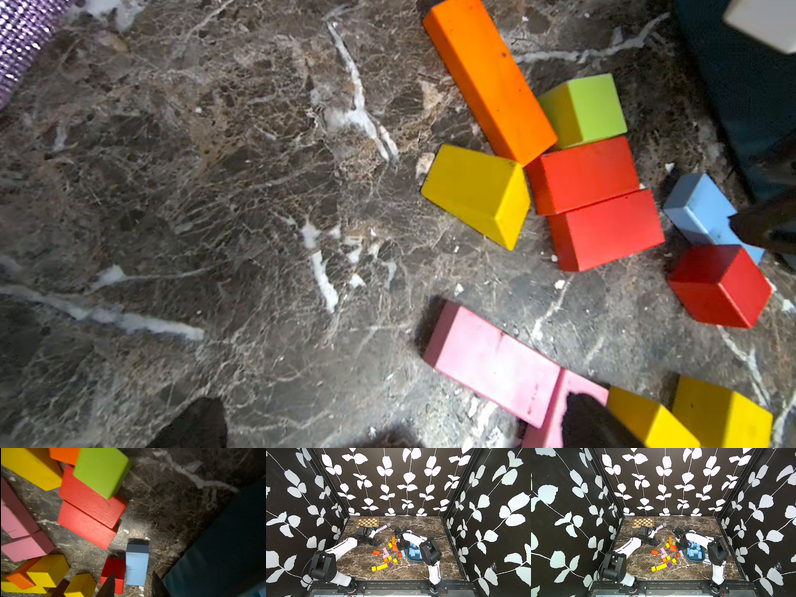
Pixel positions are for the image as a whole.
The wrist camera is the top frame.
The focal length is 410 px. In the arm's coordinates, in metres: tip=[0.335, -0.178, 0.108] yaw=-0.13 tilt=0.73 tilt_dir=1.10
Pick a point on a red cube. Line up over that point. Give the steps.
Red cube: pixel (719, 284)
Where the gripper would land: (329, 347)
Offset right in the picture ≈ 0.197 m
Offset up in the picture ≈ 0.023 m
Picture right, in the arm's axes = (cos(yaw), sin(yaw)) = (cos(-0.13), sin(-0.13)) = (0.992, -0.130)
Picture up, in the arm's axes = (-sin(yaw), cos(yaw)) = (0.130, 0.992)
Move = offset right × picture right + offset up × picture up = 0.197 × (0.992, -0.130) + 0.023 × (0.130, 0.992) = (0.198, -0.003) m
Goal = tip + move = (0.335, -0.178) + (0.198, -0.003) = (0.533, -0.181) m
Distance to move = √(0.198² + (-0.003)²) = 0.198 m
Lined up already (within 0.02 m)? 0.198 ≥ 0.02, so no
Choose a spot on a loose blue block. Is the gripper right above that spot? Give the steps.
Loose blue block: pixel (697, 208)
Where the gripper would land: (329, 347)
Offset right in the picture ≈ 0.206 m
Offset up in the picture ≈ 0.061 m
Picture right, in the arm's axes = (cos(yaw), sin(yaw)) = (cos(-0.13), sin(-0.13)) = (0.992, -0.130)
Picture up, in the arm's axes = (-sin(yaw), cos(yaw)) = (0.130, 0.992)
Move = offset right × picture right + offset up × picture up = 0.206 × (0.992, -0.130) + 0.061 × (0.130, 0.992) = (0.212, 0.034) m
Goal = tip + move = (0.335, -0.178) + (0.212, 0.034) = (0.547, -0.144) m
Distance to move = √(0.212² + 0.034²) = 0.215 m
Lined up (within 0.02 m)? 0.215 ≥ 0.02, so no
